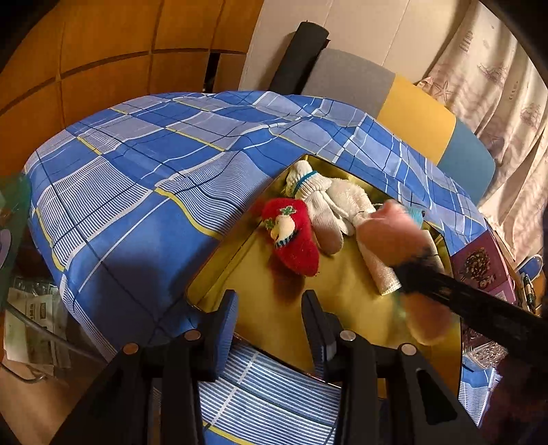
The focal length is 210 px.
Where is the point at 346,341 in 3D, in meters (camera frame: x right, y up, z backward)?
(0.031, -0.041, -0.073)

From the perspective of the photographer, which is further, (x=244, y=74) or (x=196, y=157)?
(x=244, y=74)

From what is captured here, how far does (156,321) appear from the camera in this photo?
0.148 meters

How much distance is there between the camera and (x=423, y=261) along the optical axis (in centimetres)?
12.3

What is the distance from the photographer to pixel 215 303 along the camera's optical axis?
0.171 m

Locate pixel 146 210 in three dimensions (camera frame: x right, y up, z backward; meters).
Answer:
(-0.141, 0.033, -0.212)

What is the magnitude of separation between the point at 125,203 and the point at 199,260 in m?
0.128

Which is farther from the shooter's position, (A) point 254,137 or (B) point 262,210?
(A) point 254,137

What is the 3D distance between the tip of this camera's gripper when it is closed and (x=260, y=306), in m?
0.057

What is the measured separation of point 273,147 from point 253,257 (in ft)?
0.861

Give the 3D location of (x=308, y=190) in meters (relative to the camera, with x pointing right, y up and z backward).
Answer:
(0.048, 0.059, -0.248)

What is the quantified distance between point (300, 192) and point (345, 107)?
638mm

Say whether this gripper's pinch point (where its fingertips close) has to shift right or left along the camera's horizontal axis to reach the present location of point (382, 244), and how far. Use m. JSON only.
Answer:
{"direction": "right", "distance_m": 0.089}

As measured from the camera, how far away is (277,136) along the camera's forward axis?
42.1 cm

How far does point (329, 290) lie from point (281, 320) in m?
0.063

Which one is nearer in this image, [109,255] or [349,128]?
[109,255]

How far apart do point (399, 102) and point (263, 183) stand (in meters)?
0.910

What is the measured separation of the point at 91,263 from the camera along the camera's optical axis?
6.23 inches

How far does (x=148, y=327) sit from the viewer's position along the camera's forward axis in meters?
0.144

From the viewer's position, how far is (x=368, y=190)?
29.4 centimetres

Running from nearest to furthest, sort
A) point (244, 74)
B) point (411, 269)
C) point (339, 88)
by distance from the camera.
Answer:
point (411, 269) < point (339, 88) < point (244, 74)

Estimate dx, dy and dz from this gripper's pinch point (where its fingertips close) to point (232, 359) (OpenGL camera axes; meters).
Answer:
(-0.029, -0.061, -0.015)

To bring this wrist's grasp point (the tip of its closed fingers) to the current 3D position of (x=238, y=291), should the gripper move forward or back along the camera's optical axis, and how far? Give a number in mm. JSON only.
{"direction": "forward", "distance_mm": 55}

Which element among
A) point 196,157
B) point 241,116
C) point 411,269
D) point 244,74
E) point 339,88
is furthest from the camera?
point 244,74

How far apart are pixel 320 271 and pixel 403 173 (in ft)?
1.775

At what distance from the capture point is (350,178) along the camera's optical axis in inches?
11.74

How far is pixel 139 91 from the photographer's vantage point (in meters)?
0.550
